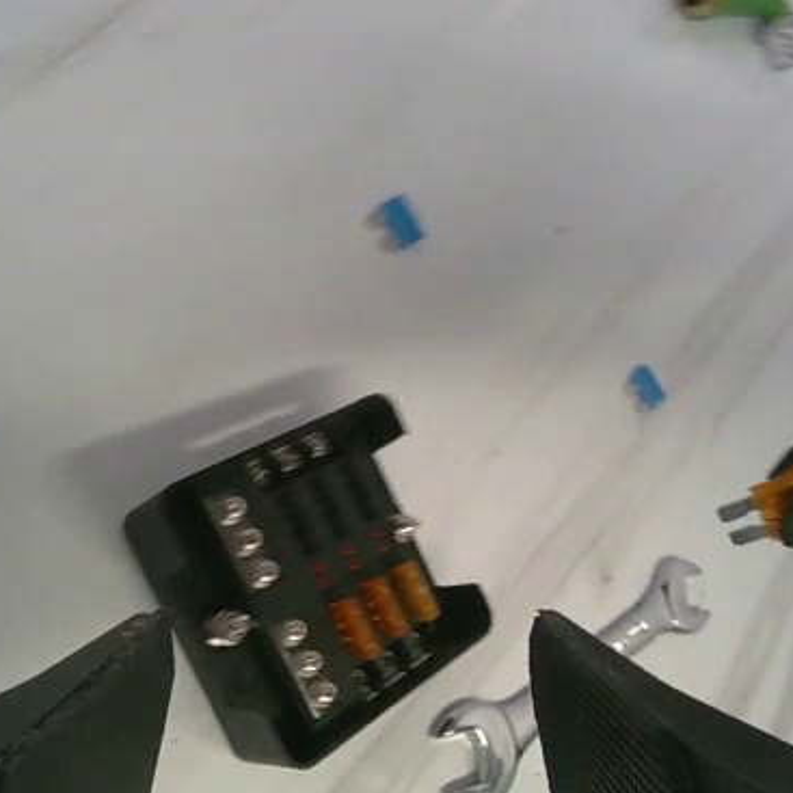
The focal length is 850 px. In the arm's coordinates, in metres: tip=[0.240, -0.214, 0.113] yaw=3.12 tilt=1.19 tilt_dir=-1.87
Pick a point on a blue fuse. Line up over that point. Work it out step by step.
Blue fuse: at (396, 214)
Where the gripper would land: (109, 655)
Offset right in the image: about 0.098 m
Offset up in the image: about 0.170 m
Image right, in the arm's axes = (cos(yaw), sin(yaw)) = (cos(3.12), sin(3.12)) = (-1.000, 0.022)
Image up, in the arm's axes = (-sin(yaw), cos(yaw)) = (-0.022, -1.000)
Move = offset right * image right + offset up * image up = 0.098 * (-1.000, 0.022) + 0.170 * (-0.022, -1.000) = (-0.102, -0.168) m
New position = tip + move = (0.240, -0.214) + (-0.102, -0.168) = (0.138, -0.382) m
Distance to move = sqrt((-0.102)^2 + (-0.168)^2) = 0.197 m
Lined up to begin with (within 0.02 m)? 0.197 >= 0.02, so no
